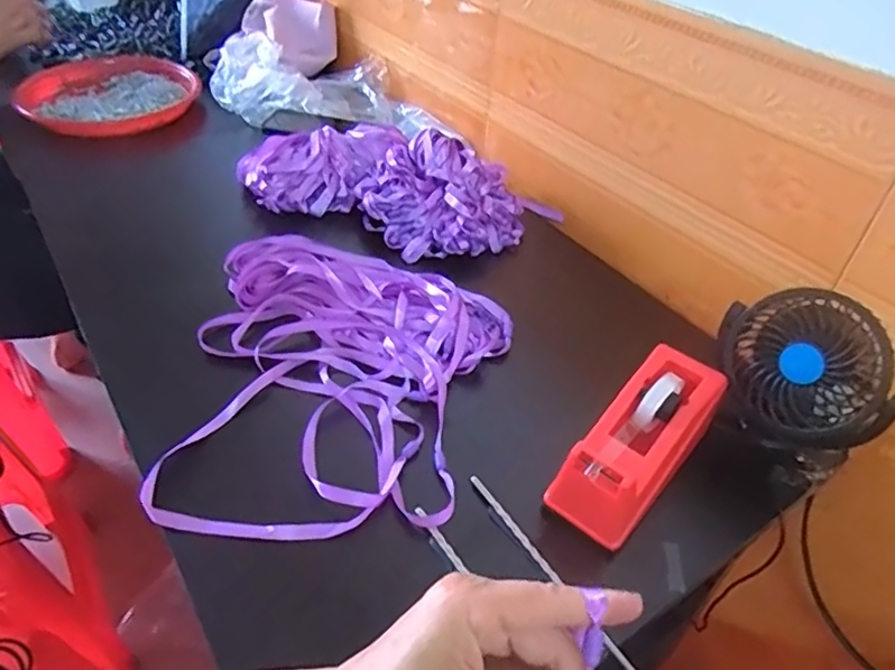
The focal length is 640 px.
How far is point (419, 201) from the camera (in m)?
0.703
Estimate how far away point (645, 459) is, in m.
0.439
